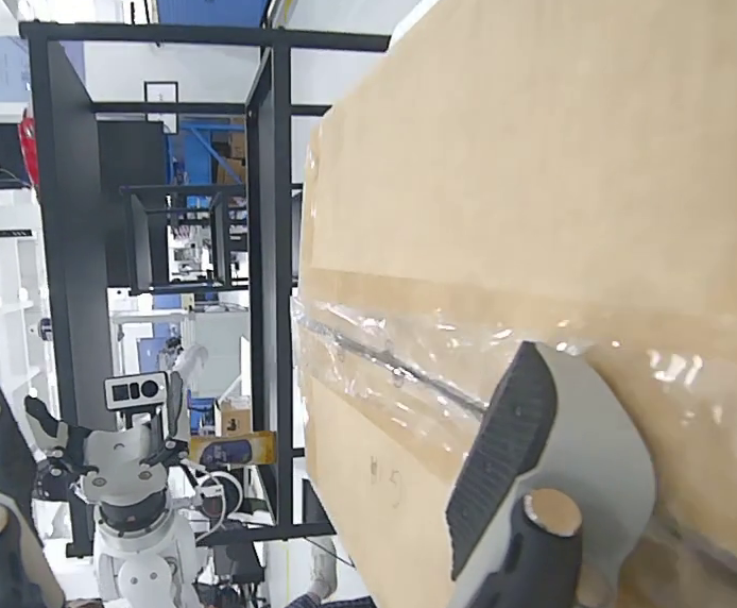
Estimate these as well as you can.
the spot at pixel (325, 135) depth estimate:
29 cm
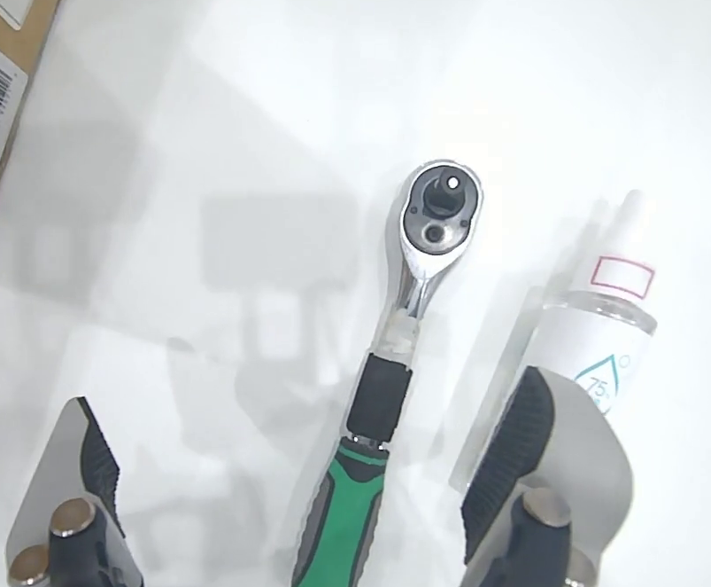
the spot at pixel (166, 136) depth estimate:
19 cm
